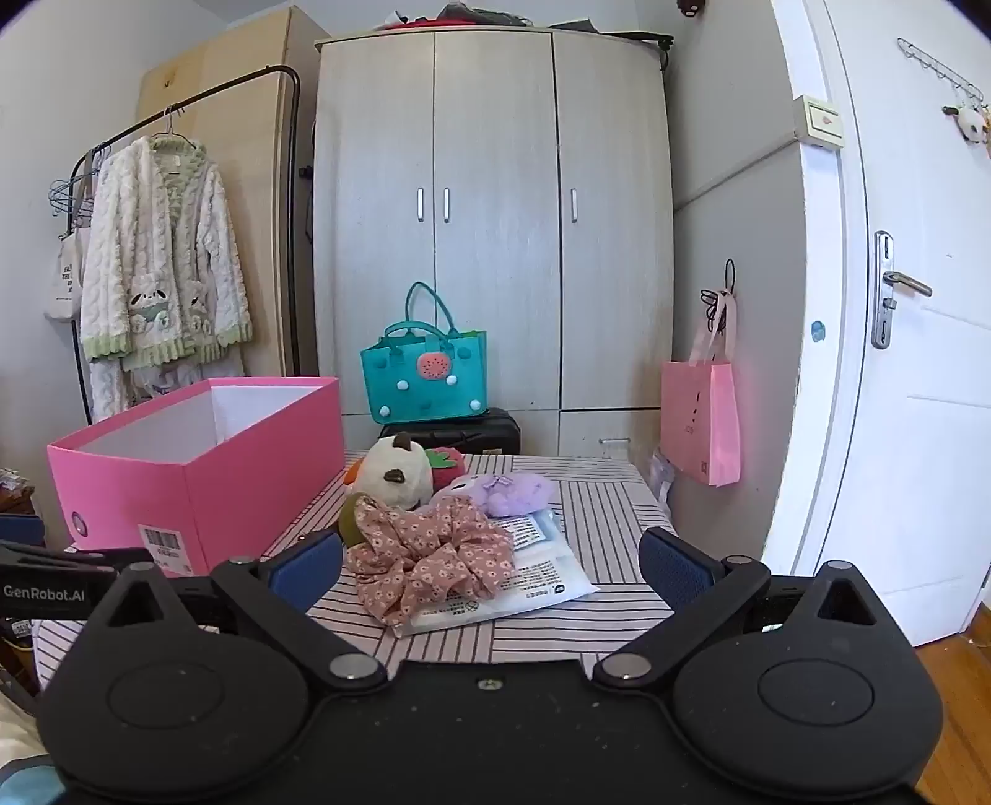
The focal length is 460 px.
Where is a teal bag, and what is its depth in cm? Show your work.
Location: (432, 376)
Edge pixels: (361, 358), (486, 344)
Apparent size = √((486 − 361)² + (358 − 344)²) = 126 px
Actual size ≈ 31.1 cm
Depth = focal length × actual size ÷ apparent size = 460 × 31.1 ÷ 126 = 113.5 cm
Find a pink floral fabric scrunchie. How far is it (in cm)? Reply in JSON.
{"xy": [410, 557], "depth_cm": 30.0}
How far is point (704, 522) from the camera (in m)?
1.08
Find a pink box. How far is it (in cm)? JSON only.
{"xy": [201, 474], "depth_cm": 27.7}
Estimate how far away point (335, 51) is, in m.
1.00
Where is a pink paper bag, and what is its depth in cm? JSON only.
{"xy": [700, 426], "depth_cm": 96.6}
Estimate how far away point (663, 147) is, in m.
1.13
